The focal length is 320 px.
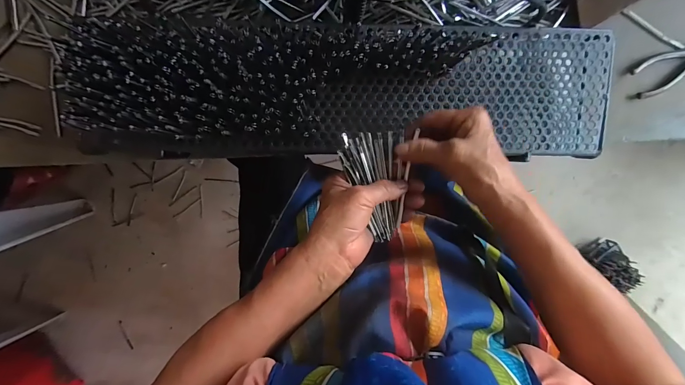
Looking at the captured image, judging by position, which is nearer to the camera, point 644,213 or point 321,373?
point 321,373

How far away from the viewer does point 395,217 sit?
1.119ft

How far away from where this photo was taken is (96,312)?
38.67 inches

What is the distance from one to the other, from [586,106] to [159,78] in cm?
47.4

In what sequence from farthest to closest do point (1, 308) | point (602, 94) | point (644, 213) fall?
point (644, 213) > point (1, 308) > point (602, 94)

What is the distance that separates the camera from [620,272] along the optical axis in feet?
2.985

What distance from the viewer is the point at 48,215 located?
0.842 metres

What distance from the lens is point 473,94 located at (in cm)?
37.0

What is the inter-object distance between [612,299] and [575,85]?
0.242 m

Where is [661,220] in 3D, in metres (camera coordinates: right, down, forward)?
(1.035, 0.089, 1.019)

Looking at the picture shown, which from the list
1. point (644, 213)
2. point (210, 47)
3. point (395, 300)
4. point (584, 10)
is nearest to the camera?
point (395, 300)

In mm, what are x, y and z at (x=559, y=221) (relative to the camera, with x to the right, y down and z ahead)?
(699, 93, 1015)

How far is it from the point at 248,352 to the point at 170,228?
815mm

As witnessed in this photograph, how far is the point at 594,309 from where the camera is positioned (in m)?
0.275

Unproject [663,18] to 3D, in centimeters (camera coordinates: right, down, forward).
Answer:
(44.1, -24.0, 42.8)

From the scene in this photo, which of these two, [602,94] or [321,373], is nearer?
[321,373]

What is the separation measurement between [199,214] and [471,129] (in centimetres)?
88.7

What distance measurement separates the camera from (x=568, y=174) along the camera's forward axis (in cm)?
97.4

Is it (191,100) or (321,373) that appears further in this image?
(191,100)

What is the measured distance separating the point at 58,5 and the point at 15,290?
0.936 meters

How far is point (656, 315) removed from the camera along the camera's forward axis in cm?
105.3

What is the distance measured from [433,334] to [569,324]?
13.4cm

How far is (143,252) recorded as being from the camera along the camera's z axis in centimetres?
97.9
